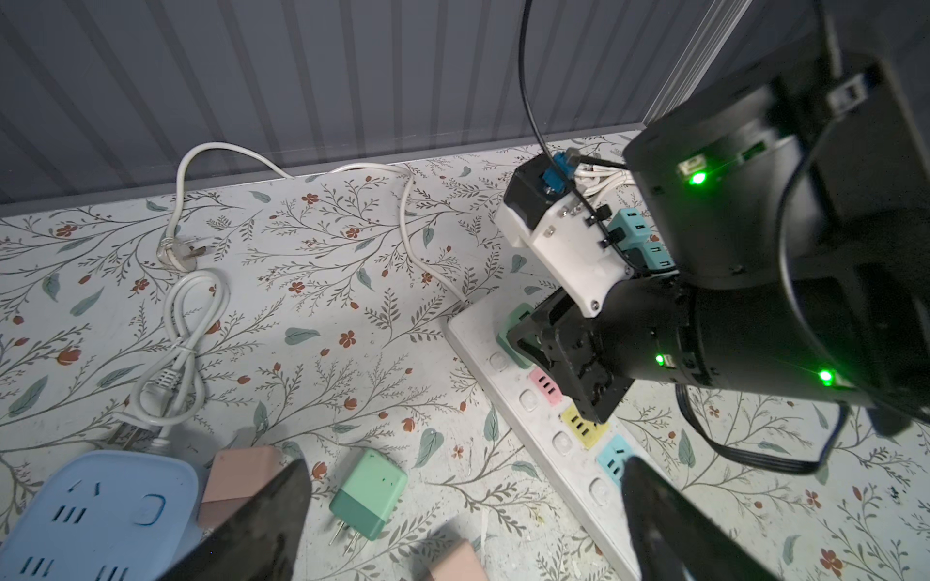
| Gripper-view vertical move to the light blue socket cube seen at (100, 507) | Down |
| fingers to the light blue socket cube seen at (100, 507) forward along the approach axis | 73 millimetres |
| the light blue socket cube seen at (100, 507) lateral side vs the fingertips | Left |
